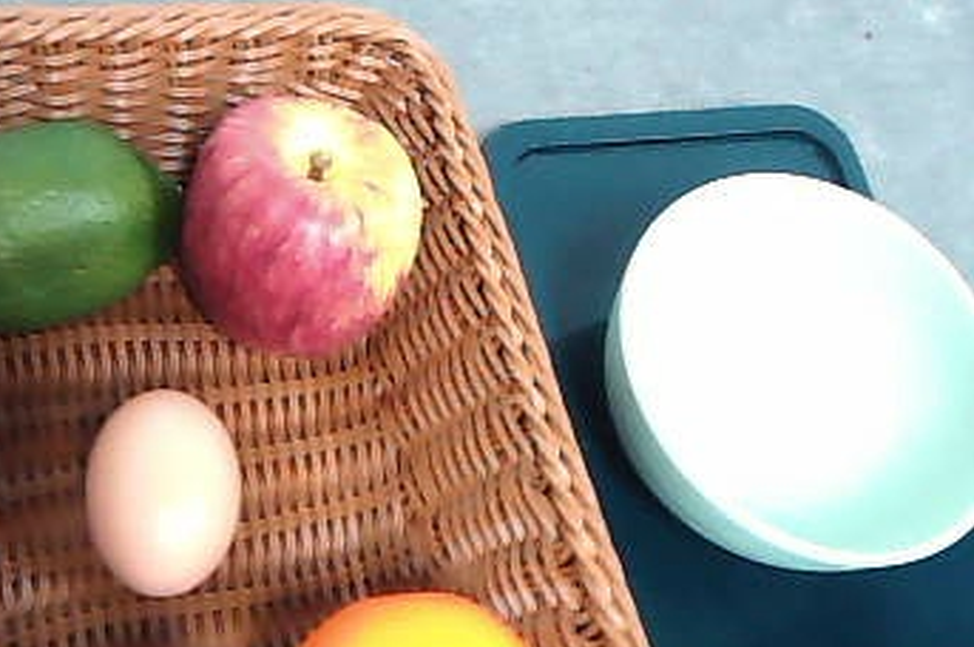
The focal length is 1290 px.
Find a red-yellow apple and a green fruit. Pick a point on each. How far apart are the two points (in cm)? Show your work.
Red-yellow apple: at (305, 197), depth ≈ 35.9 cm
Green fruit: at (21, 231), depth ≈ 35.4 cm
Difference across the image ≈ 7.8 cm
Depth difference = 35.9 - 35.4 = 0.5 cm
Straight-line distance = √(difference across the image² + depth difference²) = √(7.8² + 0.5²) = 7.8 cm
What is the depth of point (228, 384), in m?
0.41
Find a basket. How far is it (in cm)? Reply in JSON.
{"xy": [413, 458], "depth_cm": 41.1}
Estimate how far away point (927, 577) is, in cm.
46.5
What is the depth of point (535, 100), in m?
0.50
